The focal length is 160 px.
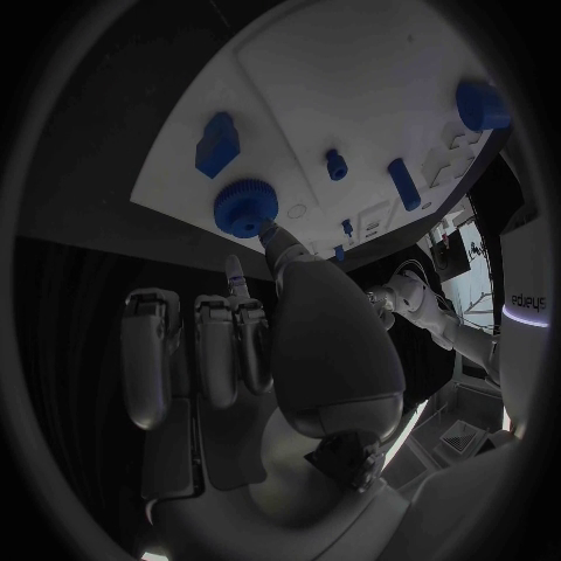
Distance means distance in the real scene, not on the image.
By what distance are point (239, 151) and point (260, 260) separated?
0.222m

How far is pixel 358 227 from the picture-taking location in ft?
0.798

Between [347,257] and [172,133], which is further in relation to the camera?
[347,257]

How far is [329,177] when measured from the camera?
111 mm

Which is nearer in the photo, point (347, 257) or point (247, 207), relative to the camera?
point (247, 207)

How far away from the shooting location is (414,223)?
0.296 m

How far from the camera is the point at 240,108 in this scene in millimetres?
62

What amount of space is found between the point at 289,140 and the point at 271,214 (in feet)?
0.223

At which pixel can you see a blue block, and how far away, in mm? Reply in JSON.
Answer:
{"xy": [217, 143], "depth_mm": 57}

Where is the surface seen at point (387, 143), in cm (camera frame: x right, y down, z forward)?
(8.1, -8.0, 8.1)

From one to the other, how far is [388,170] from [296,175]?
3.32 inches

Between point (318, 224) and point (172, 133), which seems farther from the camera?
point (318, 224)

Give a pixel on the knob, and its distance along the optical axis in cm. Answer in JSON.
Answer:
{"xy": [246, 207], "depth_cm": 12.0}

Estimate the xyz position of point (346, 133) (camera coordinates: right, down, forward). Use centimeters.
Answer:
(4.3, -7.2, 7.4)

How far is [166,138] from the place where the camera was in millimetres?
61

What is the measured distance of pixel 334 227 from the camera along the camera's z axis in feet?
0.761

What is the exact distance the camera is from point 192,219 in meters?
0.133

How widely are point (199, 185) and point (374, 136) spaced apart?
0.414 ft

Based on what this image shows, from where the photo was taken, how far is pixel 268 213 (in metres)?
0.136
